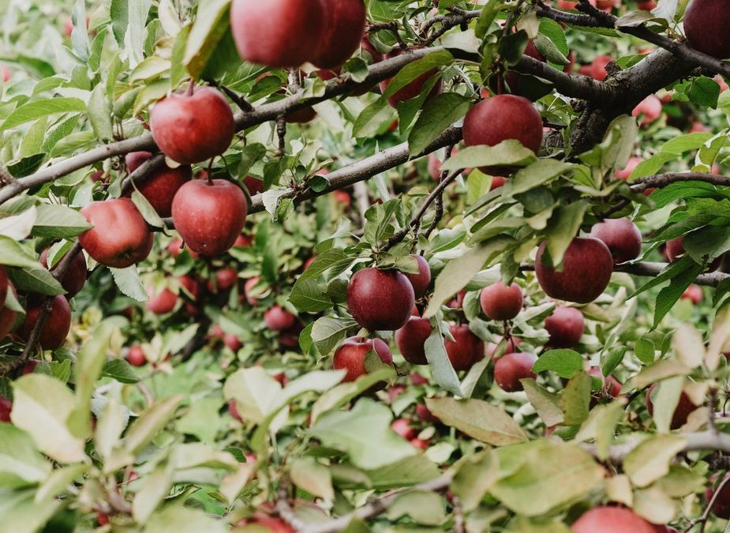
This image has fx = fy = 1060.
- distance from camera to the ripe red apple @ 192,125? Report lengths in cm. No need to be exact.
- 95 cm.
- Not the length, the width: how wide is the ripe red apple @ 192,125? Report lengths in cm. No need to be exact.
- 7 cm.
